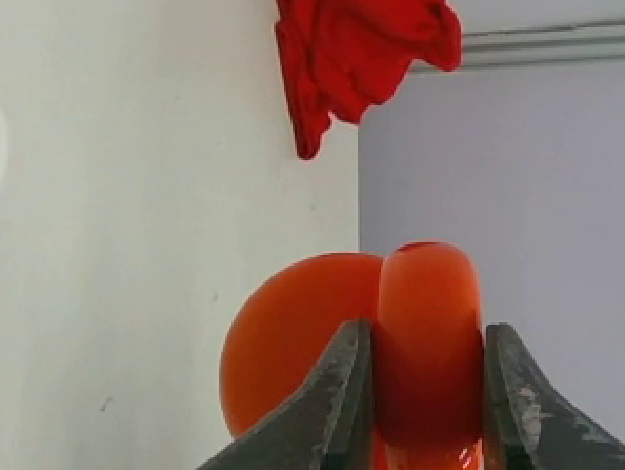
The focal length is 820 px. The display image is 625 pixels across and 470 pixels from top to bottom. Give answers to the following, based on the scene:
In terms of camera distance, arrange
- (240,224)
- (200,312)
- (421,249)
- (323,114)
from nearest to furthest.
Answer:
(421,249), (200,312), (240,224), (323,114)

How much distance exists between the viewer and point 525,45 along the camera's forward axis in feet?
2.895

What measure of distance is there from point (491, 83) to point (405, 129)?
0.109 m

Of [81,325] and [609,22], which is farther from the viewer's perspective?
[609,22]

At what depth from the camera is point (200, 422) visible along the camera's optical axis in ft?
1.401

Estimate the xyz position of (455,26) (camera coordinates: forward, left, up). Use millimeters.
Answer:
(587, -104, 151)

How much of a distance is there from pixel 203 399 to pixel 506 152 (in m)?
0.548

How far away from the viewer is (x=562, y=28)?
34.47 inches

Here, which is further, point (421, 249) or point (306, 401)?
point (421, 249)

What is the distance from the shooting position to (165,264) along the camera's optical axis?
0.397m

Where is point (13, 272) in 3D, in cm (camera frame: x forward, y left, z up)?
(28.3, 9.5, -1.2)

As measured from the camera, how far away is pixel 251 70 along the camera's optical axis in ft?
1.736

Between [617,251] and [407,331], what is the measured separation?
758 mm

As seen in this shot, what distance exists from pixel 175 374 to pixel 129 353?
4.8 centimetres

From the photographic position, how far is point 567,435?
0.090 metres

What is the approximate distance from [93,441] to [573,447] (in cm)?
27.0

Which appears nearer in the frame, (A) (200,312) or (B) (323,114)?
(A) (200,312)

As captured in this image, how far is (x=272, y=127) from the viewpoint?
1.869ft

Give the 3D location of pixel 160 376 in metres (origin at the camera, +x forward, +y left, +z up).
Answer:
(0.386, 0.067, -0.064)

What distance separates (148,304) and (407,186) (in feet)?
1.837

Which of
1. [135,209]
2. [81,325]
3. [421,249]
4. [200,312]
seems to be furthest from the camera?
[200,312]

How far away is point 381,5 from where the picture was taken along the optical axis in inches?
22.33

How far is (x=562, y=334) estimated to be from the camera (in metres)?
0.831
